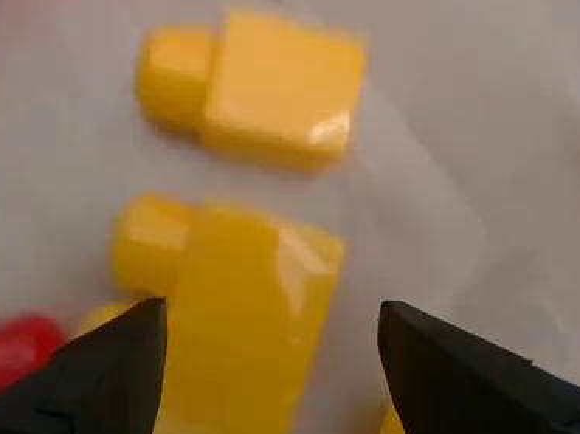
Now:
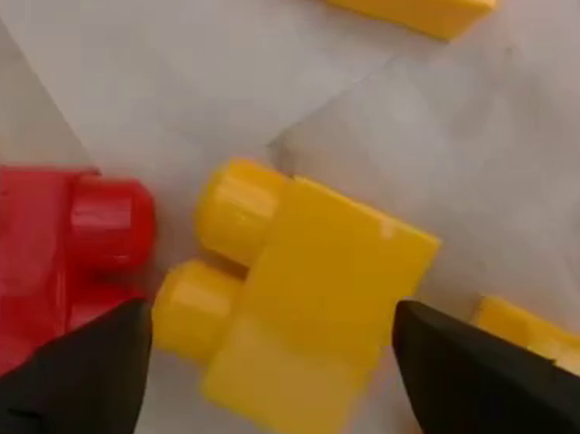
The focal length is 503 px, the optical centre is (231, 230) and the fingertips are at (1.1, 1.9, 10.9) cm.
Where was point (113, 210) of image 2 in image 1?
[12, 347]
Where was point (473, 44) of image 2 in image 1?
[335, 175]
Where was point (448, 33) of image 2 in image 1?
[312, 173]
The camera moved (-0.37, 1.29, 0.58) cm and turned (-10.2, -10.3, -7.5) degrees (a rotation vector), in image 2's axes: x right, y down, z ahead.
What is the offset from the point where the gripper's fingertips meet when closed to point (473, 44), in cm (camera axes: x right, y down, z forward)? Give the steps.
Same point in image 1: (335, 175)
Lens distortion: small
With the camera's turn undone = (335, 175) rotated by (10.2, 10.3, 7.5) degrees = (453, 97)
Shift in y = 97 - 44 = 53 px
Pixels from centre = 97 - 230 = -133 px
Depth = (focal length · move down - pixels from centre · move ahead) / shift = (503 · 1.29 - (-133) · 0.58) / 53 = (648.87 - (-77.14)) / 53 = 726.01 / 53 = 13.7 cm
Right of the camera = (x - centre x) · depth / focal length = (473 - 231) · 13.7 / 503 = 6.6 cm
Down from the camera = (y - centre y) · depth / focal length = (44 - 230) · 13.7 / 503 = -5.1 cm
Offset = (right, down, depth) - fingertips = (6.6, -5.1, 13.7) - (1.1, 1.9, 10.9) = (5.5, -7.0, 2.8) cm
Between the fingers? no
